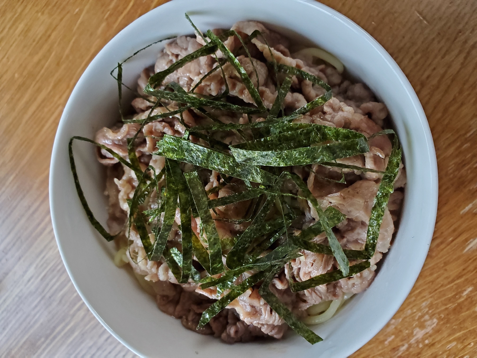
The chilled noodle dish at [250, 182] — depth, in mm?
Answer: 236mm.
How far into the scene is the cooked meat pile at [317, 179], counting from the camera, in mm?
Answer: 239mm.
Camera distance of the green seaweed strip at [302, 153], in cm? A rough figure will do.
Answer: 22cm.
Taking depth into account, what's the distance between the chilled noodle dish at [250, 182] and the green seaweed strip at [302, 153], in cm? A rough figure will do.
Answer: 3cm.
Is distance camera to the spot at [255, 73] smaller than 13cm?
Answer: No.
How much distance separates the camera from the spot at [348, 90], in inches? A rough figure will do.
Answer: 10in.
